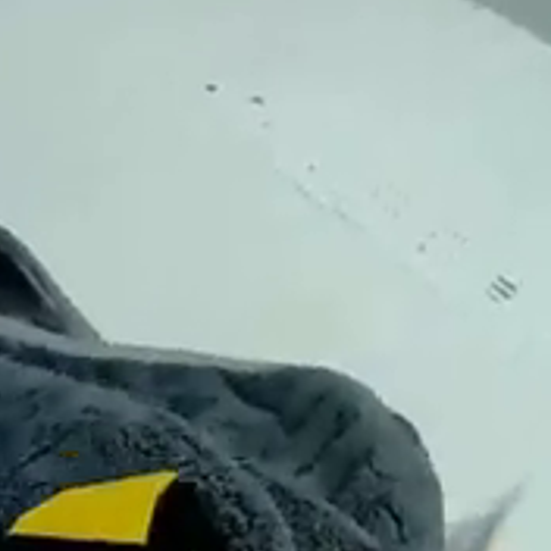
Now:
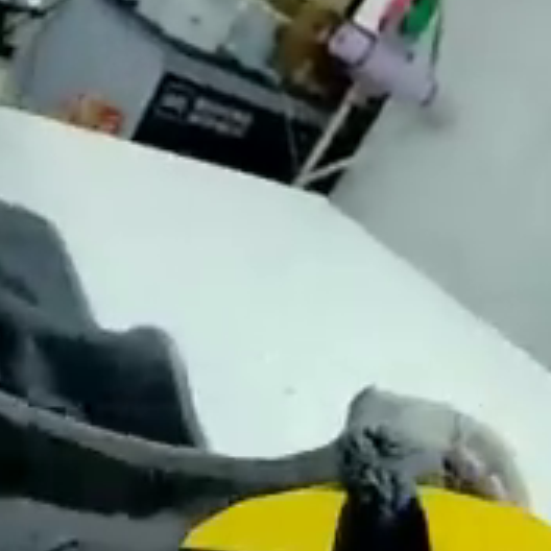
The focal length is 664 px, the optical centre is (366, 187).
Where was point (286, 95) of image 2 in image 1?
out of view
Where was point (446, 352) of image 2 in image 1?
[464, 53]
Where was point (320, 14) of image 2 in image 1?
out of view
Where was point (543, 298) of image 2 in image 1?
out of view
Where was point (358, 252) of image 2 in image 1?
out of view
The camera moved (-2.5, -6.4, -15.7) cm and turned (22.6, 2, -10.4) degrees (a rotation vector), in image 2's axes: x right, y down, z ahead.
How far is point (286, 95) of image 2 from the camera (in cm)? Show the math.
Match in image 1: out of view, so can't triangulate
Estimated depth ≈ 282.7 cm
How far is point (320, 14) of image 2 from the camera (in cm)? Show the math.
Match in image 1: out of view, so can't triangulate
Estimated depth ≈ 309.3 cm
